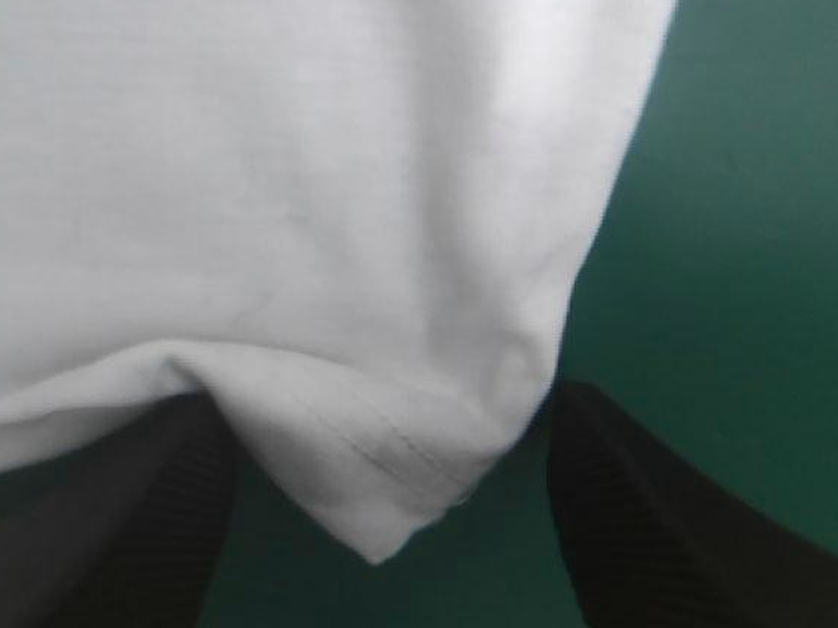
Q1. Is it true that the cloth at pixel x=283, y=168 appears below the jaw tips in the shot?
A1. Nope

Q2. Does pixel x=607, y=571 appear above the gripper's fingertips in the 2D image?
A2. Nope

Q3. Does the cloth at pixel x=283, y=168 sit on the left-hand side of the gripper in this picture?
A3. Yep

